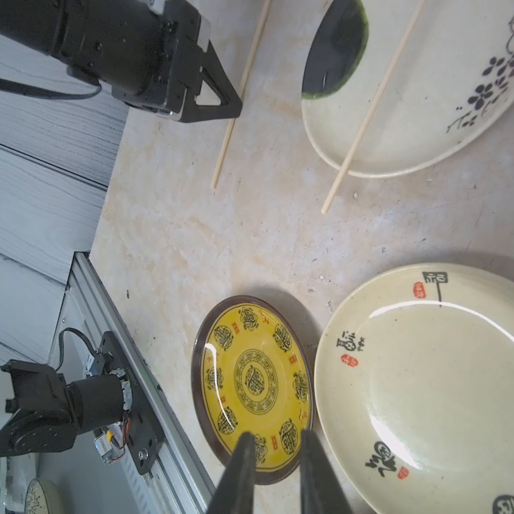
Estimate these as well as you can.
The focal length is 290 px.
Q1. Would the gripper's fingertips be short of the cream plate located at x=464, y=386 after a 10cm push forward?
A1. Nope

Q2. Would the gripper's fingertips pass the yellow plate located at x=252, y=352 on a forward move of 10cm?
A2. Nope

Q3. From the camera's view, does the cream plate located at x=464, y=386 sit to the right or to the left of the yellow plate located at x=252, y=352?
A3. right

